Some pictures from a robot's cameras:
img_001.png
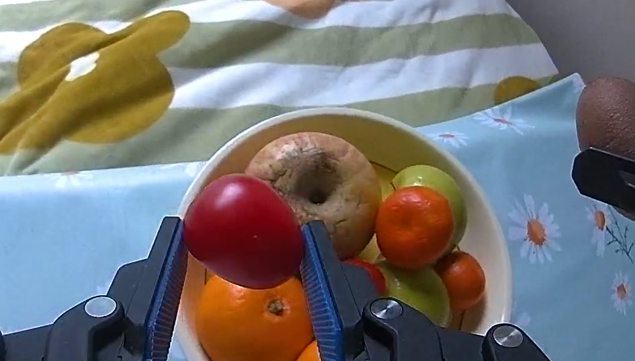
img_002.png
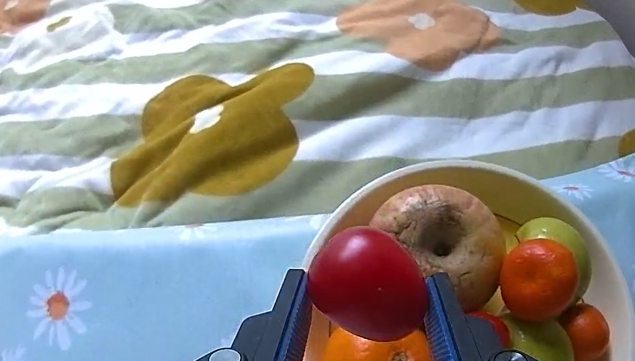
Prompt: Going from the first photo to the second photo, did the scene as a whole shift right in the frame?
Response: yes

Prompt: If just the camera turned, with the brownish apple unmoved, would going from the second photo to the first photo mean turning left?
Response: no

